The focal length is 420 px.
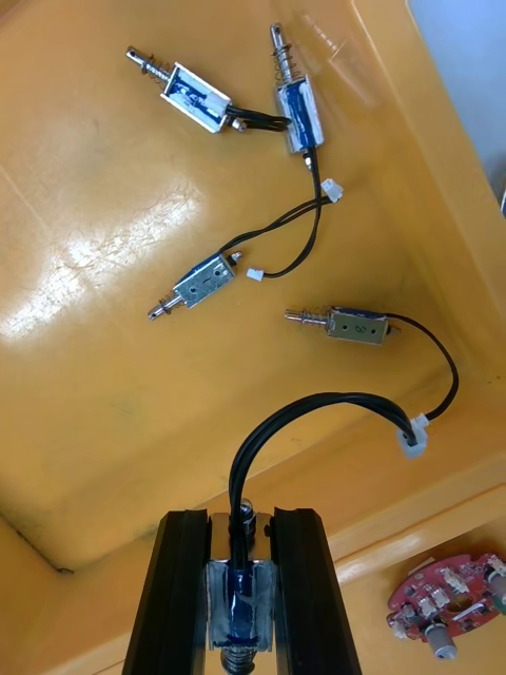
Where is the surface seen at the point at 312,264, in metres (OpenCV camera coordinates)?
(0.037, -0.033, 0.218)

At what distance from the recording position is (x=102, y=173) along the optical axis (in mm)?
205

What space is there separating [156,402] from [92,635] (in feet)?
0.439

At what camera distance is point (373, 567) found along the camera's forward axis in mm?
200

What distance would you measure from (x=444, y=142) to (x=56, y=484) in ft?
0.920

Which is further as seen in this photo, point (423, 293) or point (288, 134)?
point (423, 293)

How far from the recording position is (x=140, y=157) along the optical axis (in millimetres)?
203

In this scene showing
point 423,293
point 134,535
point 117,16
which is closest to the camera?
point 117,16

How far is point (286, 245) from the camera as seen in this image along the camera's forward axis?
0.704 ft

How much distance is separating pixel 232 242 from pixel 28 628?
26.9 cm

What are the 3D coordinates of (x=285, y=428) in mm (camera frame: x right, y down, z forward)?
(26, 61, 250)

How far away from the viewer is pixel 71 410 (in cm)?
24.8

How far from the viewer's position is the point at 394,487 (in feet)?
0.638

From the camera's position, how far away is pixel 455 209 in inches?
5.73

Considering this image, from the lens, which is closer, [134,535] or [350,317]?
[350,317]

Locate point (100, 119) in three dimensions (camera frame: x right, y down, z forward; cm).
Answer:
(-6.8, -10.0, 19.8)

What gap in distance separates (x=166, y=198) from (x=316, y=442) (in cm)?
16.5

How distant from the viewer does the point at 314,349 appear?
0.767ft

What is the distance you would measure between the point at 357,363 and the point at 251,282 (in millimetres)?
77

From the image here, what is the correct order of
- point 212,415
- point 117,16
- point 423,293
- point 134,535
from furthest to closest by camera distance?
point 134,535 → point 212,415 → point 423,293 → point 117,16

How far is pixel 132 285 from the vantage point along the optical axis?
0.731 feet

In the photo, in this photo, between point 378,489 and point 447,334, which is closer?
point 378,489

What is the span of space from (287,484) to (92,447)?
0.122 meters
